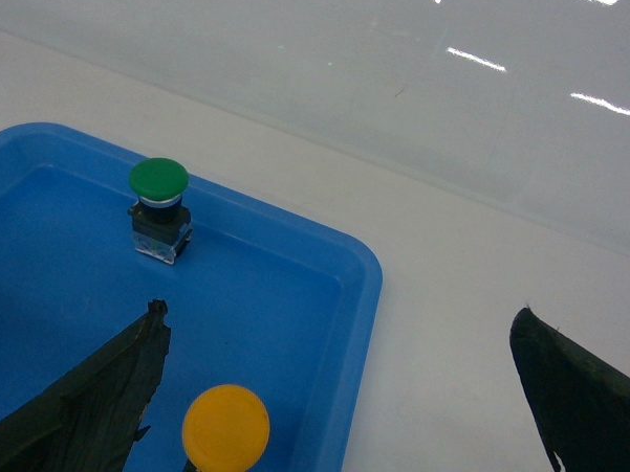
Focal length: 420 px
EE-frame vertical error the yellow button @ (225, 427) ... down: 96 millimeters
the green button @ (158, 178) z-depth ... 272 millimeters
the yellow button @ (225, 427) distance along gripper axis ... 37 millimeters
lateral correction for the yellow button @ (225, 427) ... left: 43 millimeters
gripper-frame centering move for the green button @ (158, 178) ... left: 104 millimeters and down: 37 millimeters
